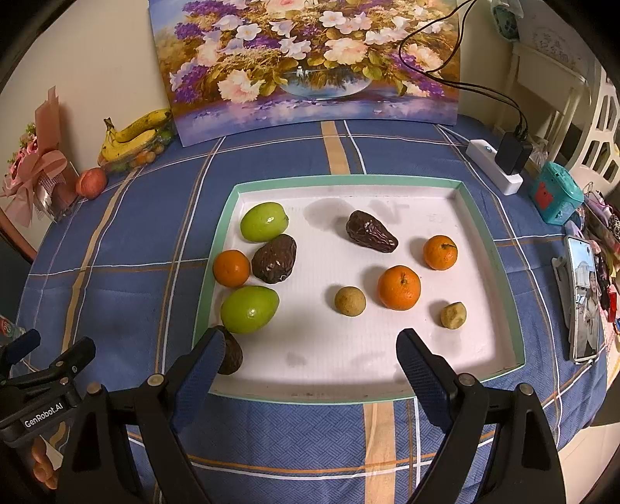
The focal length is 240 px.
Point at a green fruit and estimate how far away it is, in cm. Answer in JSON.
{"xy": [250, 307], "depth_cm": 18.4}
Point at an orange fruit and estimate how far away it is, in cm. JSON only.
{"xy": [399, 287], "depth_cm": 18.2}
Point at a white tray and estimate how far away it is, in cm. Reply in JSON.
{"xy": [313, 354], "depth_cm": 19.2}
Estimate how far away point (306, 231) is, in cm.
25.7
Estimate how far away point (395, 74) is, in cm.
31.1
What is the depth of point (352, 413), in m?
0.164
